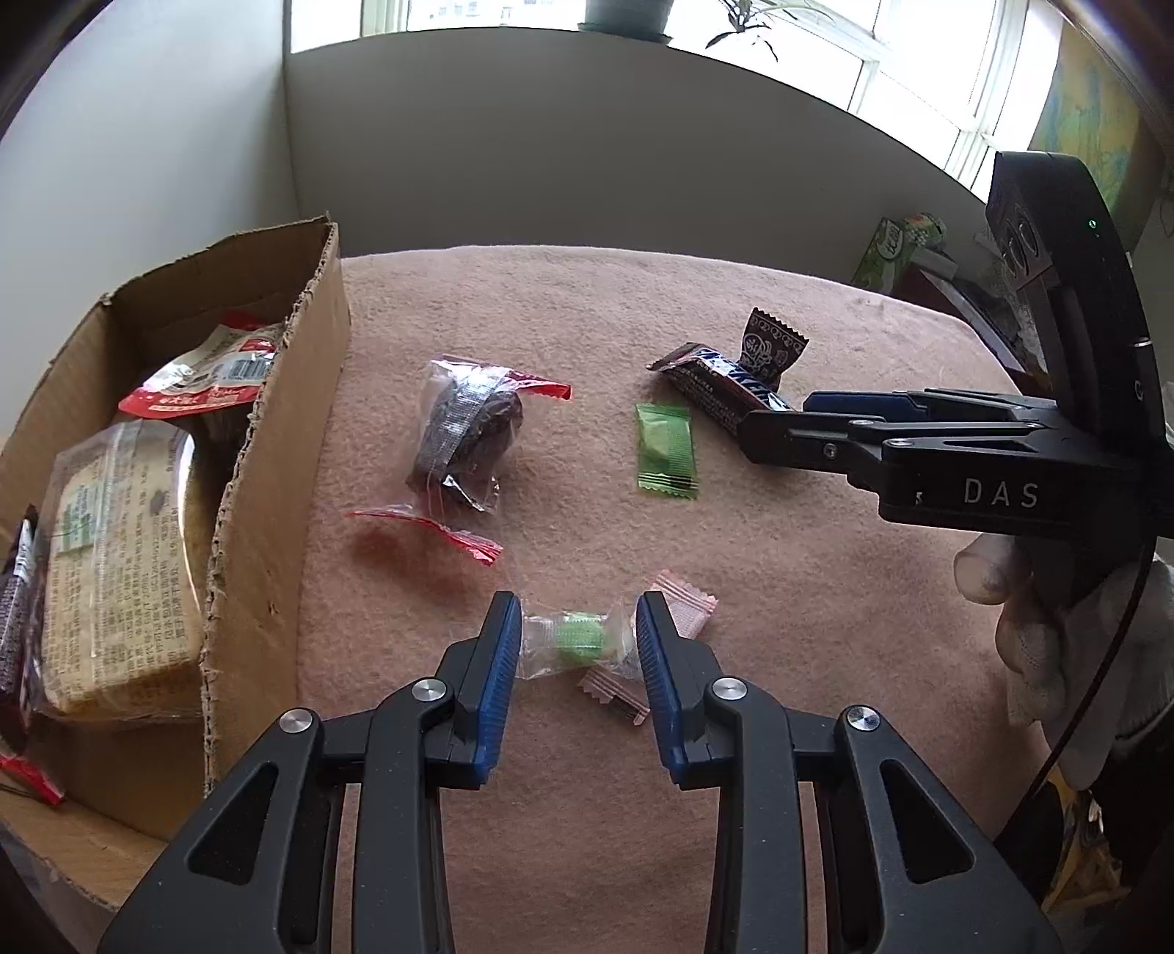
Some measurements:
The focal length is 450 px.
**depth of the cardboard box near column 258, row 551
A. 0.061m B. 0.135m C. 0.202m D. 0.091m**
D

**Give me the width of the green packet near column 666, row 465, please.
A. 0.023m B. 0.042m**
A

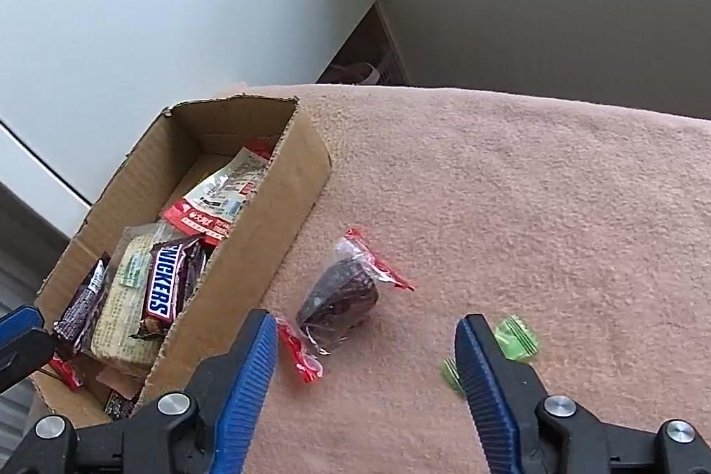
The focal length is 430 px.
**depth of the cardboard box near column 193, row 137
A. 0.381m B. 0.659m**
A

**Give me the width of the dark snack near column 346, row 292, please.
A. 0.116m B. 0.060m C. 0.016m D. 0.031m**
D

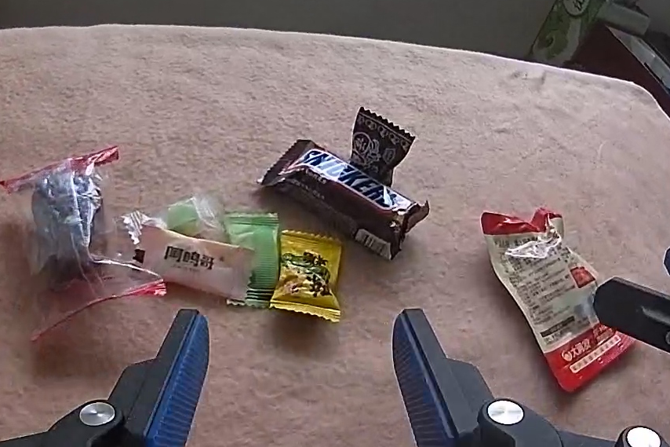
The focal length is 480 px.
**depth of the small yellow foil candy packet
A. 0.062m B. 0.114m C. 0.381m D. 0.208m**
D

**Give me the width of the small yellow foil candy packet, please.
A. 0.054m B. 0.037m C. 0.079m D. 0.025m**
D

